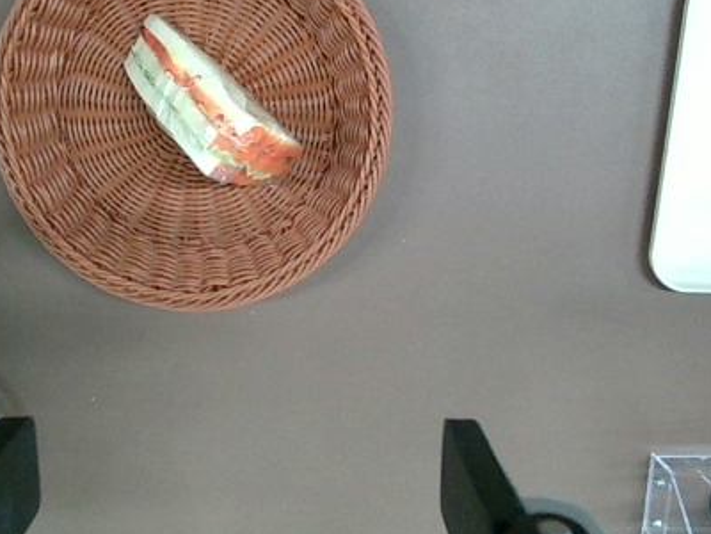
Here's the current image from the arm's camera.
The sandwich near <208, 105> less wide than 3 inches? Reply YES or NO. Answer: YES
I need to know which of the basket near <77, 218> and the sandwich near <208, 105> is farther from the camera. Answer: the basket
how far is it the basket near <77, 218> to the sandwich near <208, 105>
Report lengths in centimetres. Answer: 16.4 centimetres
